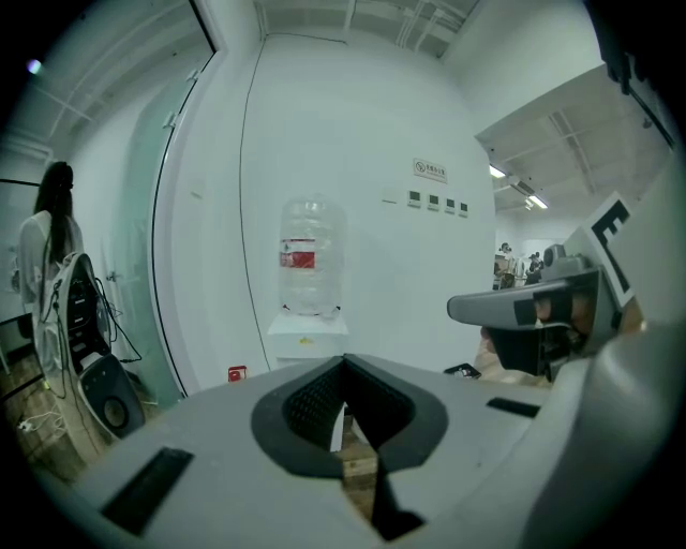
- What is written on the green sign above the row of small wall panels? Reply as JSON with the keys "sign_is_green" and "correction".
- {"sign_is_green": false, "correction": "The sign above the small wall panels is whitish with a reddish border, not green, and its writing is too small to read clearly."}
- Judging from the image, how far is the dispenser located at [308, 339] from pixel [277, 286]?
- 0.330 meters.
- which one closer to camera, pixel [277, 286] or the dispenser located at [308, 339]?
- The dispenser located at [308, 339].
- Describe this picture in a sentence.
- A fisheye view past a grey gripper shows a white-walled indoor space with a water dispenser, a glass door, a person with long dark hair on the left, and another gripper-like device on the right.
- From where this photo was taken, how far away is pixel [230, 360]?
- 0.732 meters.
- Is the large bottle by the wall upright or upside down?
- It is upside down, with its neck pointing down.
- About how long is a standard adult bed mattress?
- A standard adult mattress is about 1.9 to 2 metres long.
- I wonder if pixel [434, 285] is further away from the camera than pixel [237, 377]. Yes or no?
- Yes.
